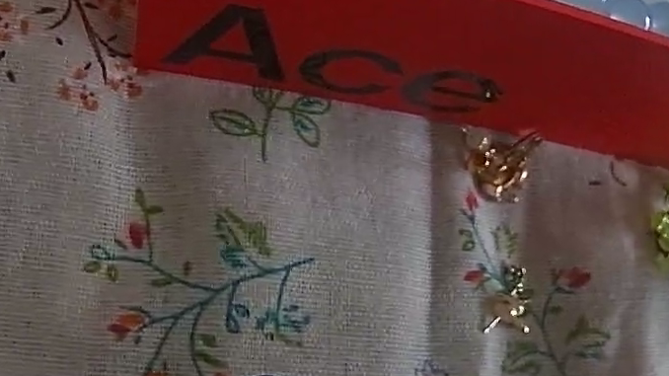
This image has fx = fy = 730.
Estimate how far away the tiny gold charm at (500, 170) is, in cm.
18.8
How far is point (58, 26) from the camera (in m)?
0.147
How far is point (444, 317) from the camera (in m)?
0.162
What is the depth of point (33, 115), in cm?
14.3
